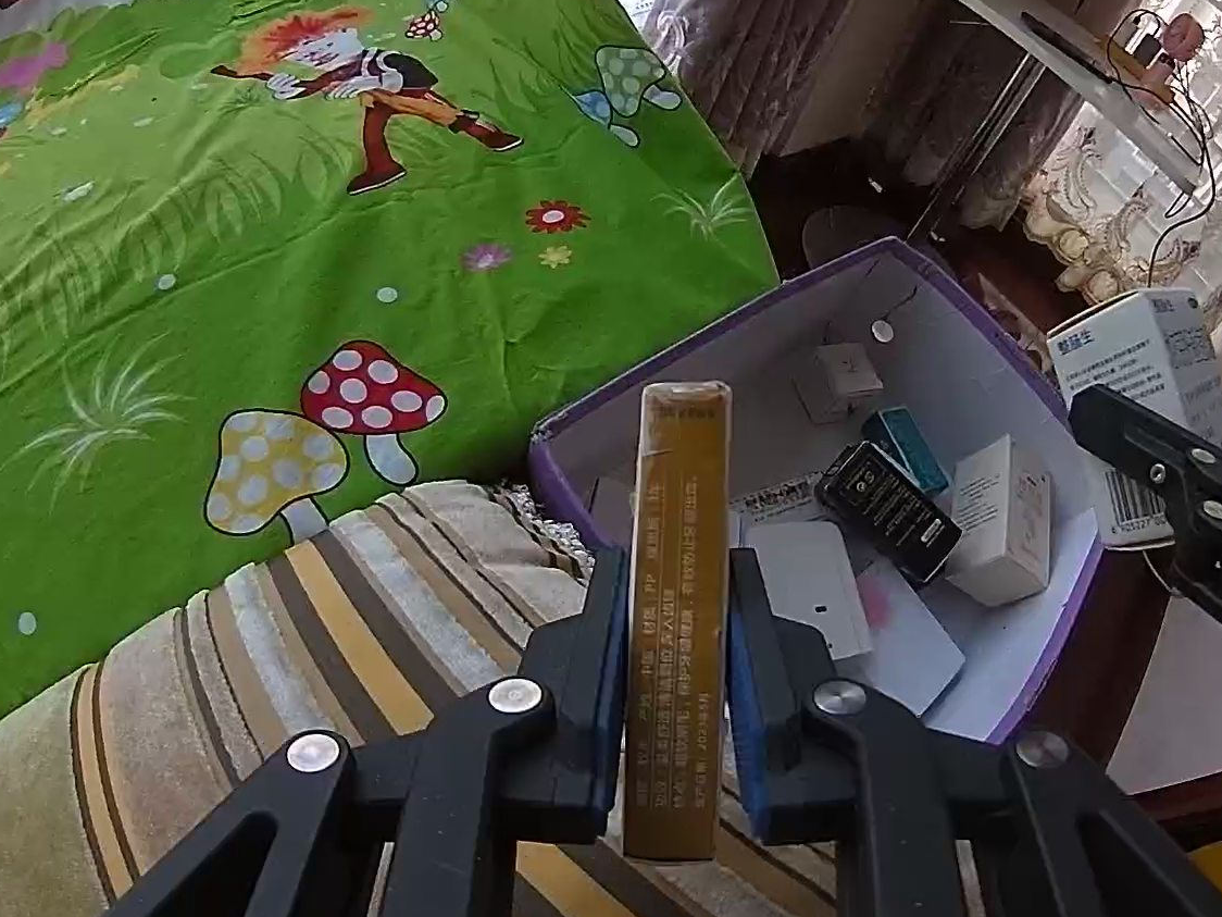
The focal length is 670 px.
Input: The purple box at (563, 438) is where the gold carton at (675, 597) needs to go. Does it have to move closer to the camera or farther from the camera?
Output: farther
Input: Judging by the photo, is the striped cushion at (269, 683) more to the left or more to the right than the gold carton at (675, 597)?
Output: left
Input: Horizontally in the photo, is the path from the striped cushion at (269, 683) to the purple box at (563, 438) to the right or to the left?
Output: right
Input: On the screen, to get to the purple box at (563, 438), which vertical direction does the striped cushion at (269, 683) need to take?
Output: up
